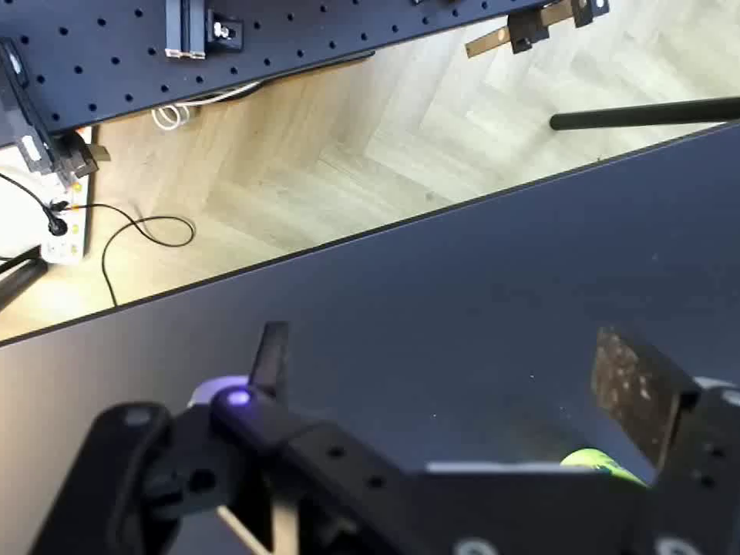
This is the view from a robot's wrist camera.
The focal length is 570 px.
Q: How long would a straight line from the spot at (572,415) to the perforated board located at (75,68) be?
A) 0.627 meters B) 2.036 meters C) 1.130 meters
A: A
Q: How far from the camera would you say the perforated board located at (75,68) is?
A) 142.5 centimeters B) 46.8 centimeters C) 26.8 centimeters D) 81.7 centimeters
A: B
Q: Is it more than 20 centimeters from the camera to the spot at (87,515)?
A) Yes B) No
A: B
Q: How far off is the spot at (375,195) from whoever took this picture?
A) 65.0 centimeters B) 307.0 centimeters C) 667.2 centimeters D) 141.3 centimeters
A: D
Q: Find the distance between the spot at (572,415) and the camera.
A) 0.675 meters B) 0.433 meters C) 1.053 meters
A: A
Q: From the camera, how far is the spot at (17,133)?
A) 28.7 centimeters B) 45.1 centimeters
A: B
